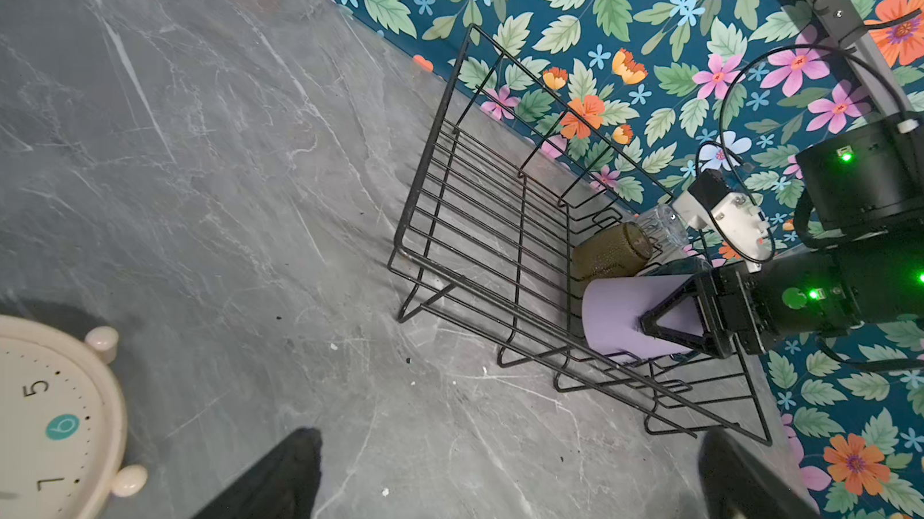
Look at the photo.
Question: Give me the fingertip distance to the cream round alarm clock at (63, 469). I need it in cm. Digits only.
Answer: 22.1

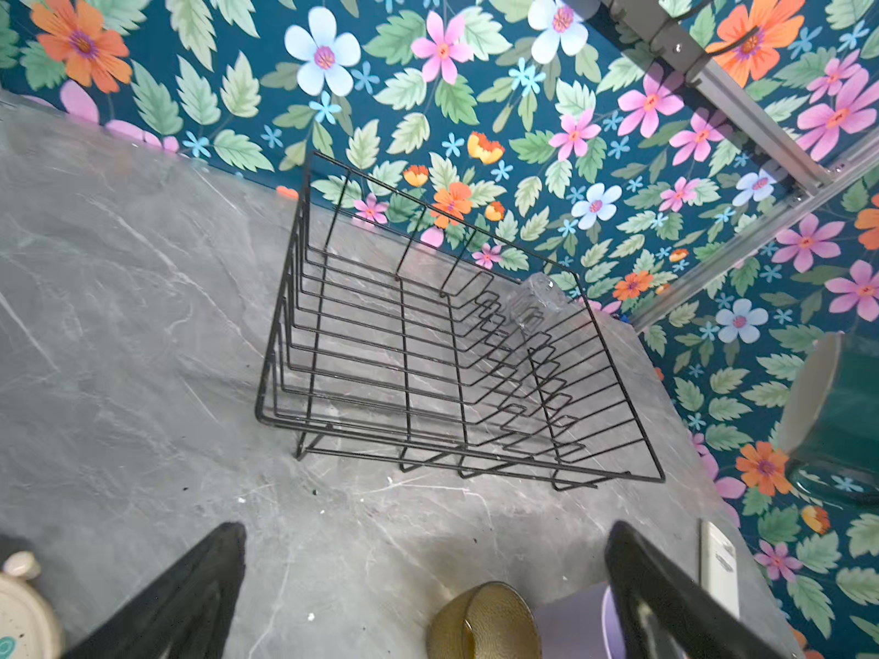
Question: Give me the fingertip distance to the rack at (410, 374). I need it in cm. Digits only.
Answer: 38.2

